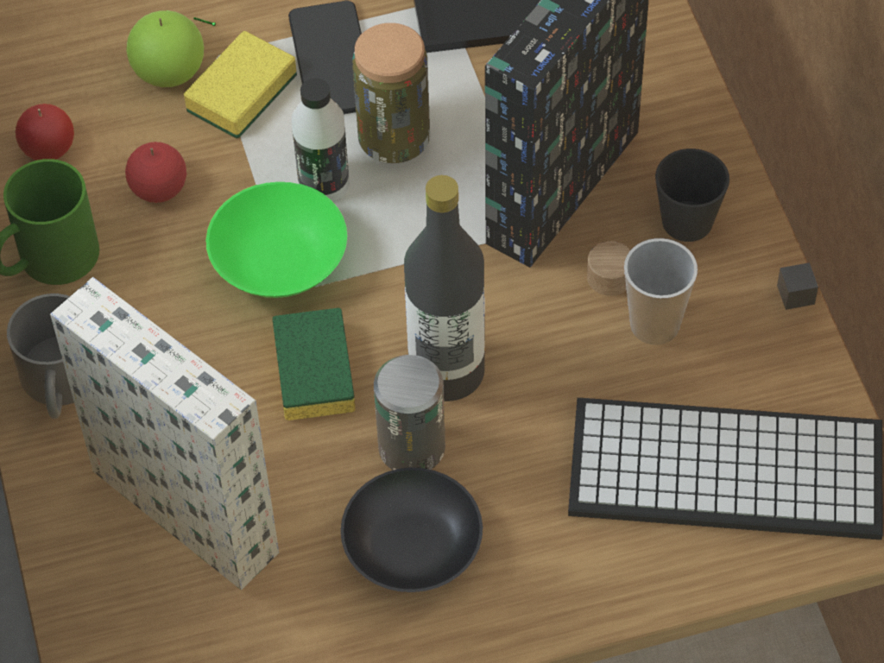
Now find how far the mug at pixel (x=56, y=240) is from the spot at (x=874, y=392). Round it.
97 cm
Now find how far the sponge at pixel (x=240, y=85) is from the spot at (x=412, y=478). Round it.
52 cm
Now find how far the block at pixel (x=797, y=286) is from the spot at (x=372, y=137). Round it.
47 cm
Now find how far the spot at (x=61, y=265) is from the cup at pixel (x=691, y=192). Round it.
66 cm
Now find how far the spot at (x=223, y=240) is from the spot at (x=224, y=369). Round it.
15 cm
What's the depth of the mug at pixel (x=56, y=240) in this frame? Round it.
242 cm
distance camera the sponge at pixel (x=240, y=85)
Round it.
258 cm
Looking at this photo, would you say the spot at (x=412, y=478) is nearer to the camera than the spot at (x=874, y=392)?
Yes
